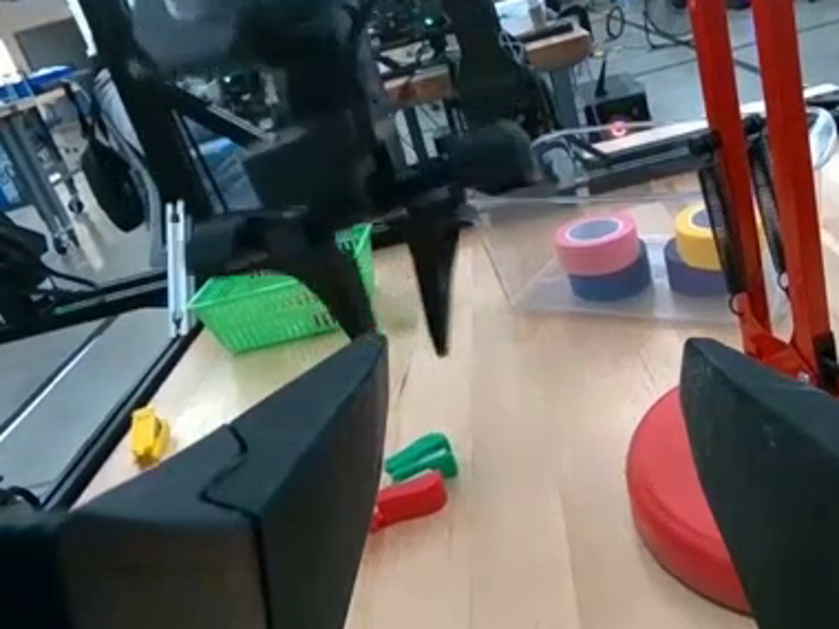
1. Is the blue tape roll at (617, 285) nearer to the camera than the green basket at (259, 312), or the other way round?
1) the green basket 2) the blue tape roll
2
